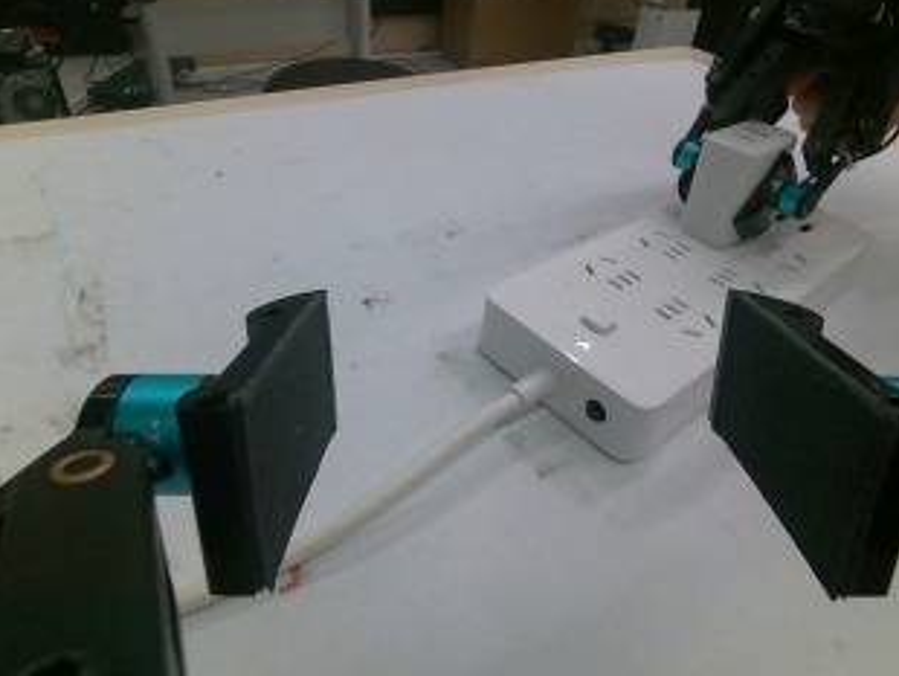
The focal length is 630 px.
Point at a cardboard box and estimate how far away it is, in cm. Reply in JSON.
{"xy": [508, 15], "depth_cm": 256.5}
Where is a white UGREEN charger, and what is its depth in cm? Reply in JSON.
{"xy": [604, 317], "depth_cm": 25.1}
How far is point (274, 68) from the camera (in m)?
2.379
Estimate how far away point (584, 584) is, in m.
0.198
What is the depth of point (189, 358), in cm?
25.9
